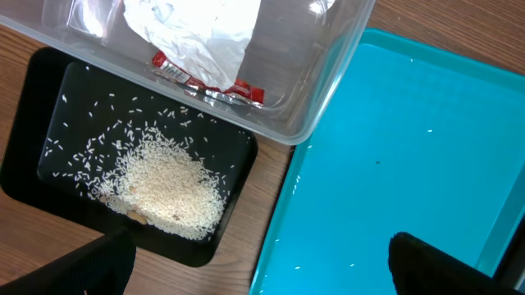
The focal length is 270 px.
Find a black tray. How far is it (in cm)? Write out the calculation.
Pixel: (46, 192)
Edge pixels: (15, 116), (233, 208)
Span in pixels = √((233 − 15)² + (208 − 116)²) = 237 px
Actual span ≈ 27.7 cm
Depth = focal length × actual span / span in pixels = 270 × 27.7 / 237 = 31.6 cm
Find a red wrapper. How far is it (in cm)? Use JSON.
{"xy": [252, 93], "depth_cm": 28.7}
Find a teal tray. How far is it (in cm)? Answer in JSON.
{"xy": [408, 160], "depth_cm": 33.9}
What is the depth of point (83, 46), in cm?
27.7
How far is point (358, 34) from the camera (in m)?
0.219
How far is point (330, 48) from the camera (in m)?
0.300
